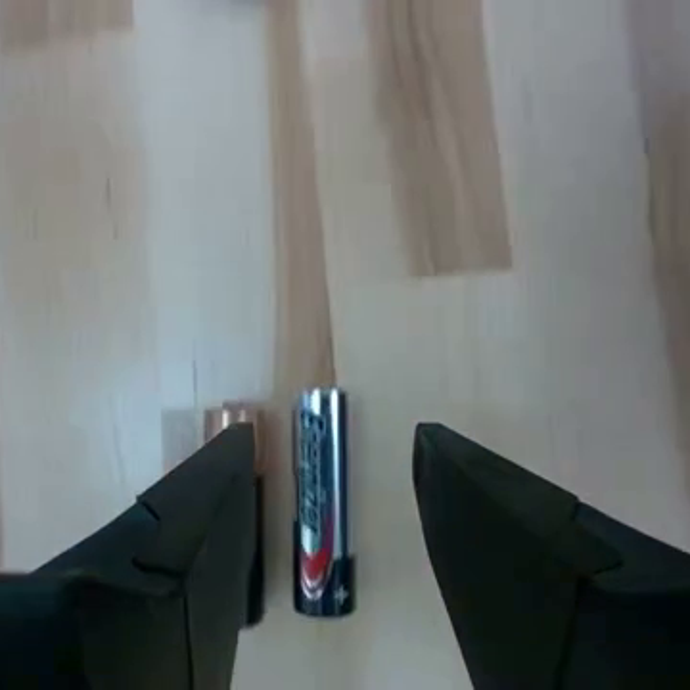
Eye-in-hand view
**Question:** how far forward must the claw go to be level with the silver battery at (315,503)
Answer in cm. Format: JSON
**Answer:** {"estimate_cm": 1.6}

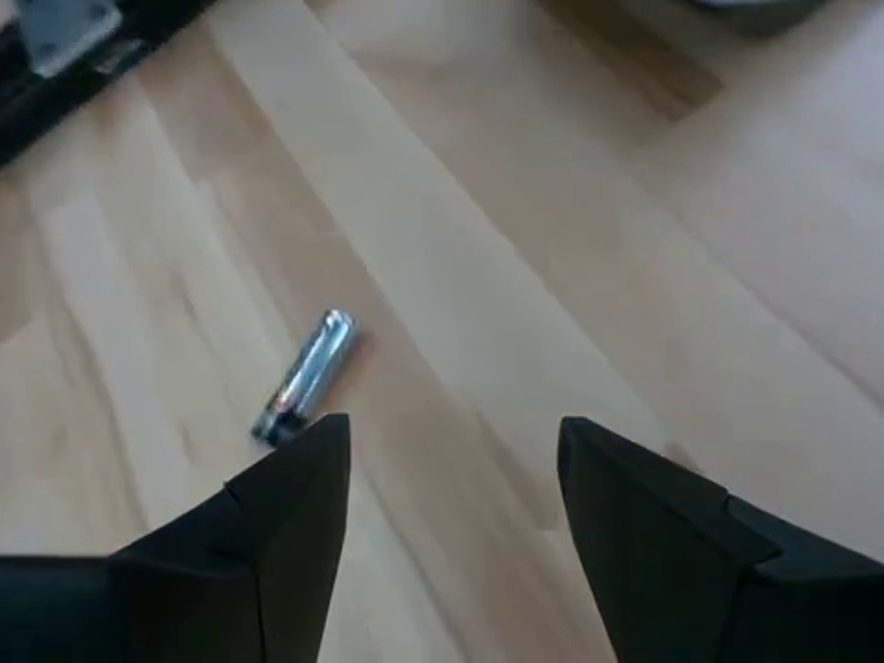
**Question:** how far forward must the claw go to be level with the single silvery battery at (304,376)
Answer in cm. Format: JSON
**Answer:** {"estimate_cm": 8.4}

